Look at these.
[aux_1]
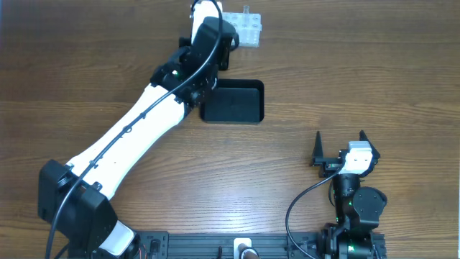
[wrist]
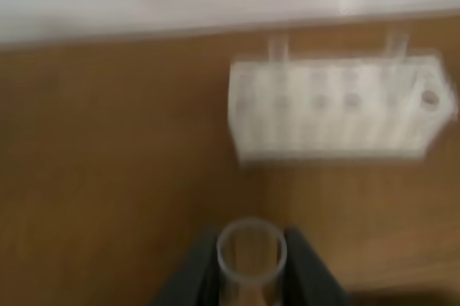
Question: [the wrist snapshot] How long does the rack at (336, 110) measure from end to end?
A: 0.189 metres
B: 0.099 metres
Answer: A

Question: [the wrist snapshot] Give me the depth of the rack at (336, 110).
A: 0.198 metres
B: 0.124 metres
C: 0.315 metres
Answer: C

